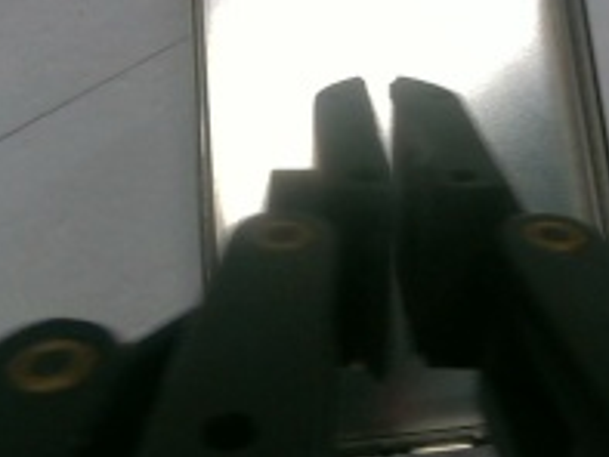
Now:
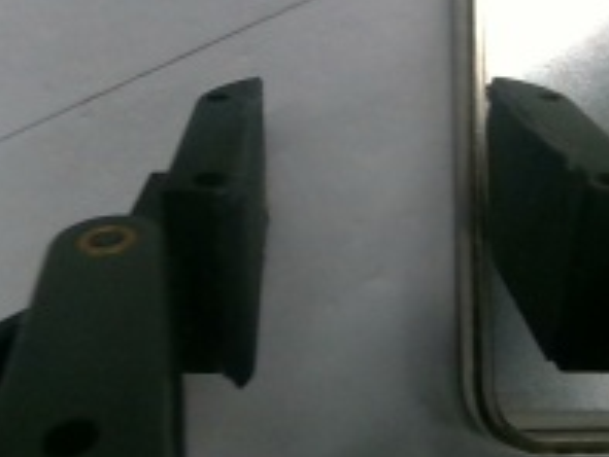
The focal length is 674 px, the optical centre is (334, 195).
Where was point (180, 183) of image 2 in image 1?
on the gripper
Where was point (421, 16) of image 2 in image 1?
[174, 102]
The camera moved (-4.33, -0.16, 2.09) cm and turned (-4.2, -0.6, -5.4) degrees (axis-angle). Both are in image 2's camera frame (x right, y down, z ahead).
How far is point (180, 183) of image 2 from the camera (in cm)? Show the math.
Same point in image 1: it moves with the camera, so can't triangulate
Depth ≈ 7.1 cm
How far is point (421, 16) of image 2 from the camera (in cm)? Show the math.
Same point in image 1: (174, 102)
Lens distortion: small
Corrected for the turn = (174, 102) rotated by (4.2, 0.6, 5.4) degrees = (191, 37)
Disparity in x = 191 − 421 = -230 px
Pixels from centre = 191 − 334 = -143 px
Depth = (focal length × move right − pixels from centre × move ahead) / disparity = (674 × (-4.33) − (-143) × 2.09) / (-230) = (-2918.42 − (-298.87)) / (-230) = -2619.55 / (-230) = 11.4 cm
